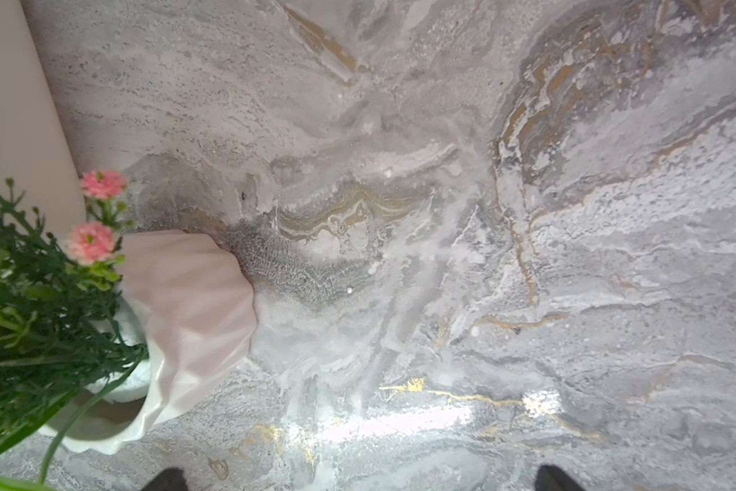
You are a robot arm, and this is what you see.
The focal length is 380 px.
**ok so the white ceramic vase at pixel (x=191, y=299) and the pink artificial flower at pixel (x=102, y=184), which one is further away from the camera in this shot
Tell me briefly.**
The white ceramic vase is more distant.

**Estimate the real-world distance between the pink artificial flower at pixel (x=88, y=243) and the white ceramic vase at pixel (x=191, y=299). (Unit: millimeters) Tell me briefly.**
Approximately 83 mm.

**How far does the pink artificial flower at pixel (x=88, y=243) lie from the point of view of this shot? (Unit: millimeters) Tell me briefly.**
I'd say 91 mm.

